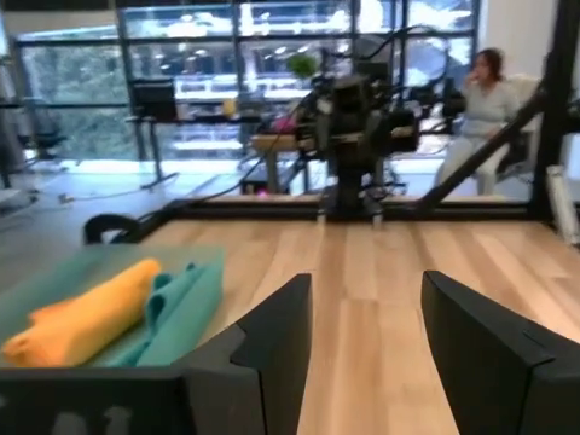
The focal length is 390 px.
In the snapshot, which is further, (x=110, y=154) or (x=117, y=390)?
(x=110, y=154)

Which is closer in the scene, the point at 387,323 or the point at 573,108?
the point at 387,323

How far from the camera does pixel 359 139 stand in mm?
574

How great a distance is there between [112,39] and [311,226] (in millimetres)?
4300

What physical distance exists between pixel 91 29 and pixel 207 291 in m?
4.659

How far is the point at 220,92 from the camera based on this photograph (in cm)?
404.7

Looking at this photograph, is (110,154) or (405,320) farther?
(110,154)

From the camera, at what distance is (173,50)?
4.021m

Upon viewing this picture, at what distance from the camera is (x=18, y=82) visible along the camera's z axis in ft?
14.329

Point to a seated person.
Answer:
(483, 103)

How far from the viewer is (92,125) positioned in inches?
174.44

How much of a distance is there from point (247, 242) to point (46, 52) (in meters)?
4.698

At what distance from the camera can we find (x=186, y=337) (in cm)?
38.0

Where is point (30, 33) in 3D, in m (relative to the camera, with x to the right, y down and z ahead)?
(-2.647, -1.893, 4.286)

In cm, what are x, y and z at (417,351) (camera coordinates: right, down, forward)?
(12.6, 13.2, 37.3)

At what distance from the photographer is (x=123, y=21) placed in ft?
13.329

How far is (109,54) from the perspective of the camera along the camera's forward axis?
4202 mm

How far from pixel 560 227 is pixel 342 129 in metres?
0.420
